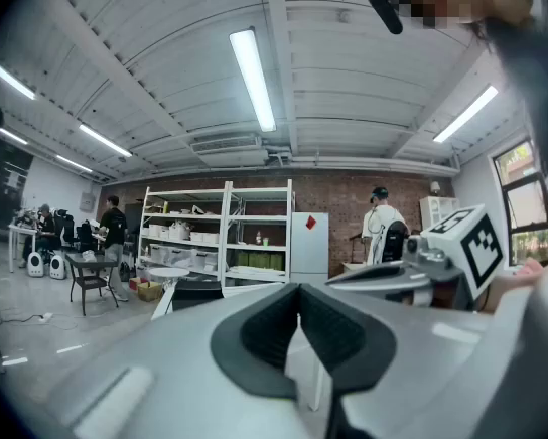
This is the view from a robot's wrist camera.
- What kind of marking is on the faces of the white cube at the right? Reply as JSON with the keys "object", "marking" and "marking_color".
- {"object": "white cube", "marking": "square fiducial marker pattern", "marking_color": "black"}
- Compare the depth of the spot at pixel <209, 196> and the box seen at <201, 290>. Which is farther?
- The spot at pixel <209, 196>
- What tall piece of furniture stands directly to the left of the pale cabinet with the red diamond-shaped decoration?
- A white shelving unit stands directly to the left of the cabinet.
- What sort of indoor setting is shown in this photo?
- It is a workshop or lab-like room with a brick back wall, a white ceiling and long strip lights.
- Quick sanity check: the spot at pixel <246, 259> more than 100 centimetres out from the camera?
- Yes
